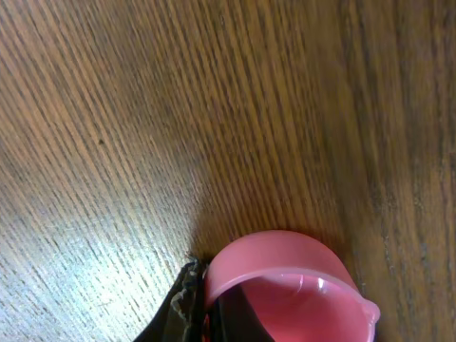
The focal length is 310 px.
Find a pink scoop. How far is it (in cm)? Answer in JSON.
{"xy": [312, 308], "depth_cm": 10.2}
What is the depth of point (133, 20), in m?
0.072
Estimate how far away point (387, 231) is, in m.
0.096
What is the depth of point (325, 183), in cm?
8.9
